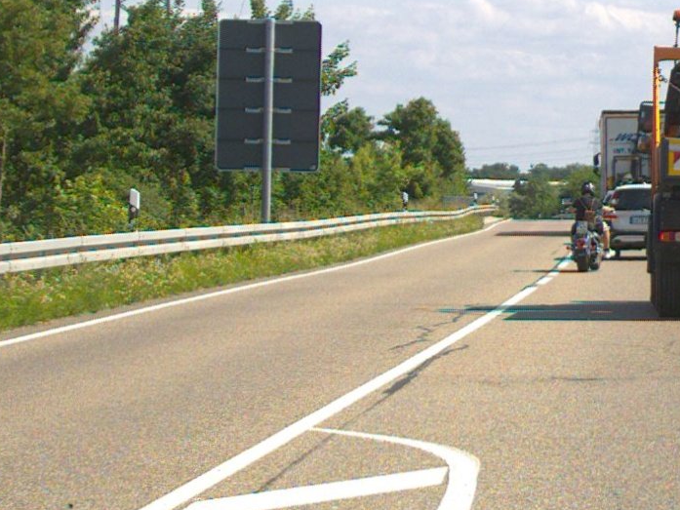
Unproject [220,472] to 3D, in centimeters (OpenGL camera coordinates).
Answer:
(-61, -110, -1709)

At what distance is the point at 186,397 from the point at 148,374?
2342 millimetres

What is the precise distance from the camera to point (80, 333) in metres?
30.8

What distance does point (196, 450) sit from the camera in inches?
730

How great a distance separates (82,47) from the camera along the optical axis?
70994mm

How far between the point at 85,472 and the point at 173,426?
3.07m

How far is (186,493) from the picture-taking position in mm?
15998

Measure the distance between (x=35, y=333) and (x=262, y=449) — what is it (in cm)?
1193

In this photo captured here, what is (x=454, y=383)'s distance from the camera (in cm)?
2429

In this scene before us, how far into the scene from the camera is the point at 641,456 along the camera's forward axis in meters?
18.0

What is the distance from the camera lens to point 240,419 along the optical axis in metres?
20.8

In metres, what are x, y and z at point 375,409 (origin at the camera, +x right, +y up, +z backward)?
(0.23, -0.99, -21.74)

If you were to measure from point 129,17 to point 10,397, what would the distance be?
57881 mm

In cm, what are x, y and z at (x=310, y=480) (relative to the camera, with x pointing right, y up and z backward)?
(-15, -111, -1657)

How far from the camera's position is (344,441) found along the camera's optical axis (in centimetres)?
1919

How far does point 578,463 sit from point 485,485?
58.9 inches

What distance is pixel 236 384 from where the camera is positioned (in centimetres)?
2394
